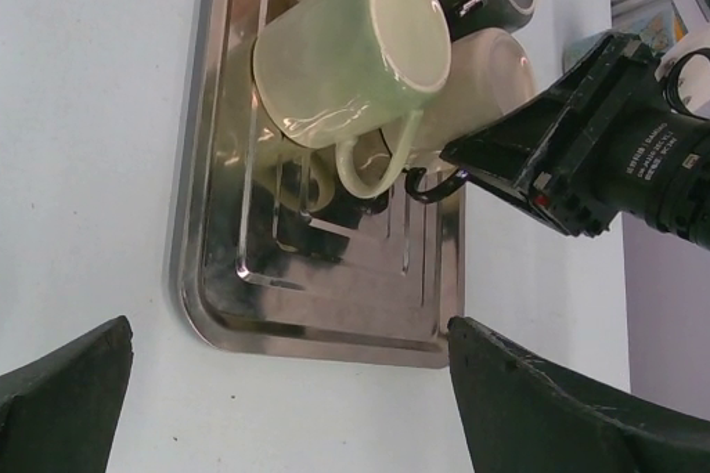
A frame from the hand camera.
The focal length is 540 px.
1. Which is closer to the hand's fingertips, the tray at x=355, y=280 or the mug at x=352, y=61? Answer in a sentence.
It's the mug that's closer.
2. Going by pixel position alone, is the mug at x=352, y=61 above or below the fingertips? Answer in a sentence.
The mug at x=352, y=61 appears above the fingertips in the shot.
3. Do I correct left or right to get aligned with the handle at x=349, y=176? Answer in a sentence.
That's right.
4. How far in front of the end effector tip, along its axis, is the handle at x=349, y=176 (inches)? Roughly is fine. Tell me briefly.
Around 7 inches forward.
